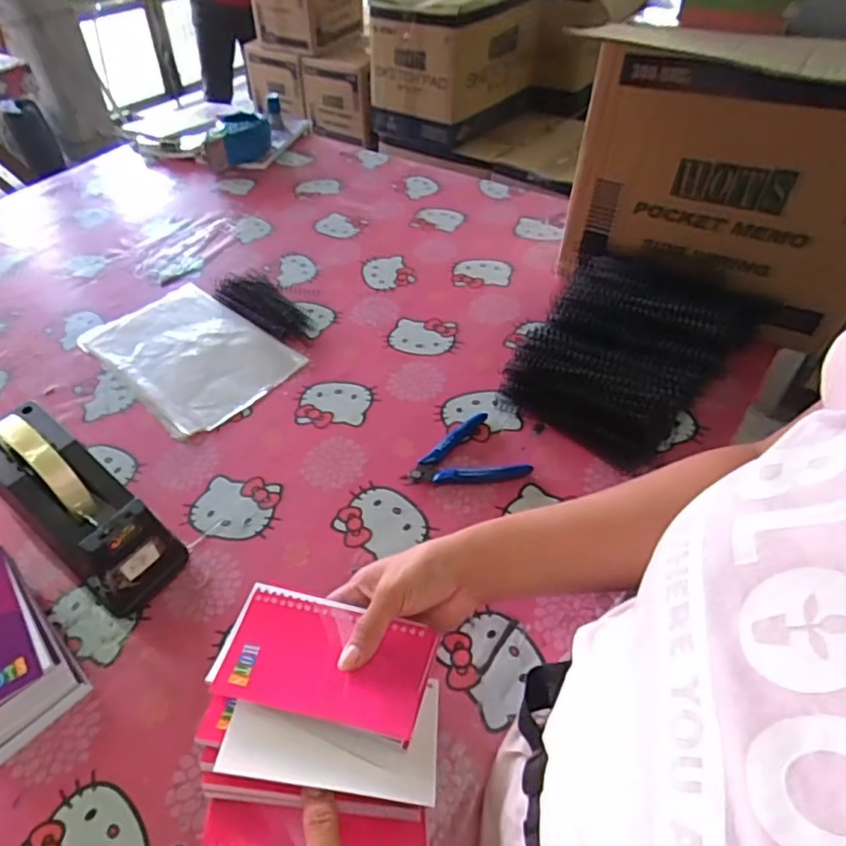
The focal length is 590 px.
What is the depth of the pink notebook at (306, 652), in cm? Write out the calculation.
Opposite edges: (226, 639), (424, 692)
Physical size parallel to the image plane ≈ 13.7 cm
Size in pixels = √((424 − 226)² + (692 − 639)²) = 205 px
Depth = focal length × physical size ÷ size in pixels = 590 × 13.7 ÷ 205 = 39.4 cm
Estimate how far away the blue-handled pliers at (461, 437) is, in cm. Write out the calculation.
Opposite edges: (411, 471), (533, 470)
Physical size parallel to the image plane ≈ 12.0 cm
Size in pixels = √((533 − 411)² + (471 − 470)²) = 122 px
Depth = focal length × physical size ÷ size in pixels = 590 × 12.0 ÷ 122 = 58.0 cm
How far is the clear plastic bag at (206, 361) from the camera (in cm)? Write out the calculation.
Opposite edges: (78, 338), (306, 362)
Physical size parallel to the image plane ≈ 28.6 cm
Size in pixels = √((306 − 78)² + (362 − 338)²) = 229 px
Depth = focal length × physical size ÷ size in pixels = 590 × 28.6 ÷ 229 = 73.7 cm
